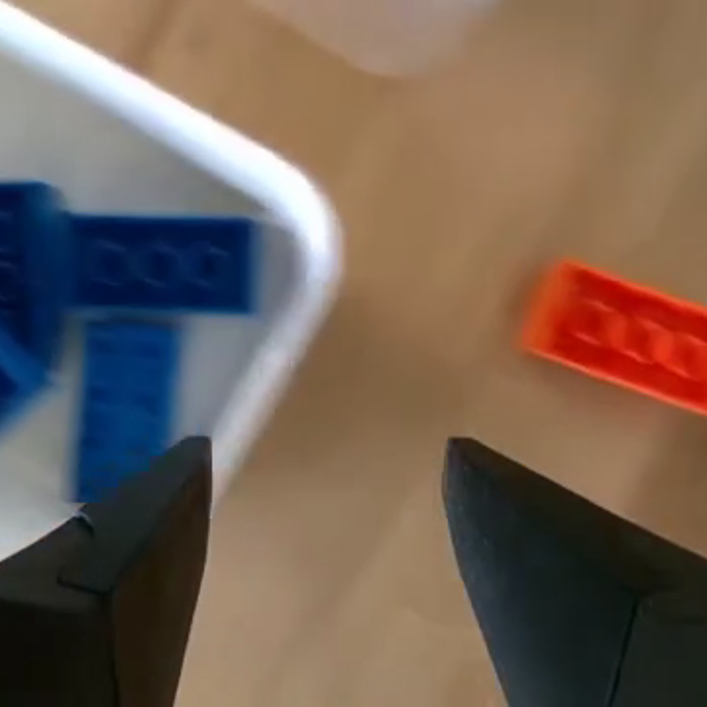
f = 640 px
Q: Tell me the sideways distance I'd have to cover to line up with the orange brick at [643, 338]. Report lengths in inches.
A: 4.2 inches to the right
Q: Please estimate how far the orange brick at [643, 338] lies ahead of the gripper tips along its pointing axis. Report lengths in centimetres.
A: Approximately 9.9 centimetres
